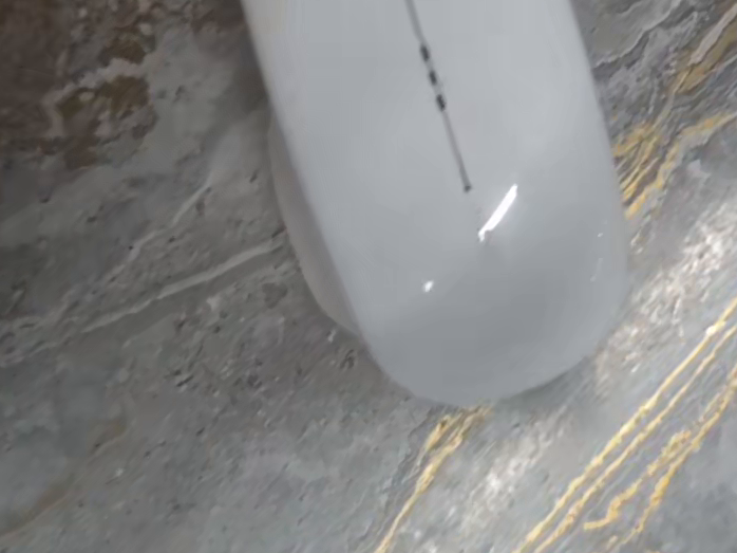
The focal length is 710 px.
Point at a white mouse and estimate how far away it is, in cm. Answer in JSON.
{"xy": [445, 178], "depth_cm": 13.3}
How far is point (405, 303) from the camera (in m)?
0.138
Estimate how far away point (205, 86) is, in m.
0.149
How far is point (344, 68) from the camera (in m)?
0.129
